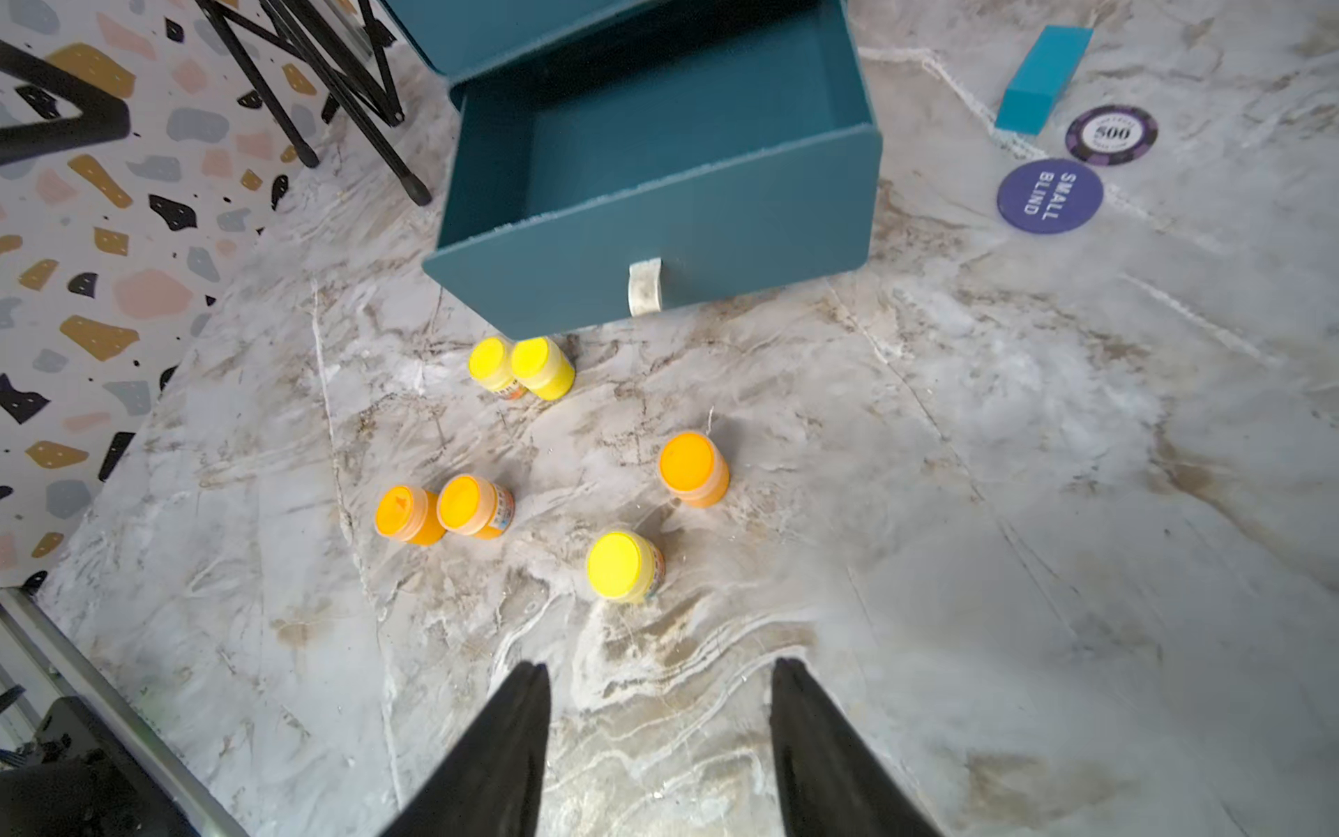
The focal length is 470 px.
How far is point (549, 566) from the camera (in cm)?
28.9
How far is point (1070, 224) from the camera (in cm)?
25.6
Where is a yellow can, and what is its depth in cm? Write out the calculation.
Pixel: (622, 566)
Edges: (589, 551), (659, 583)
Size in pixels = √((659 - 589)² + (583 - 551)²) = 77 px
Physical size ≈ 4.0 cm
Depth = focal length · physical size / size in pixels = 470 · 4.0 / 77 = 24.4 cm
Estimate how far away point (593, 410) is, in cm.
31.8
